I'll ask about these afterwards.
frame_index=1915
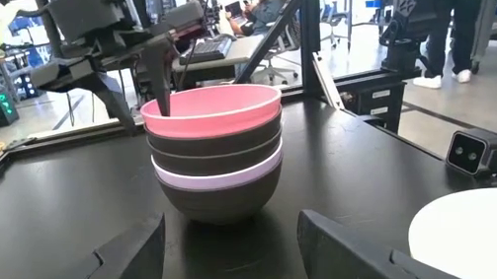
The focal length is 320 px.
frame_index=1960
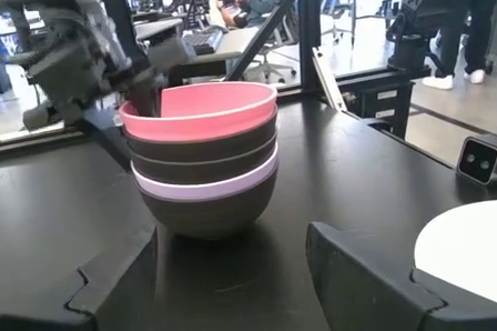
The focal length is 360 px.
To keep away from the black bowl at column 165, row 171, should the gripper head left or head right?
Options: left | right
right
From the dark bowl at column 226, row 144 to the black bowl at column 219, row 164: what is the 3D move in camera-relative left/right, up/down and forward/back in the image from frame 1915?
0.6 centimeters left / 1.8 centimeters down / 0.6 centimeters forward
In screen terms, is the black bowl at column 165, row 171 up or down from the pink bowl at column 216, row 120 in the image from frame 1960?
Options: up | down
down
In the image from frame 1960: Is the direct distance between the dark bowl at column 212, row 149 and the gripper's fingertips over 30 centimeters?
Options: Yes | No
No
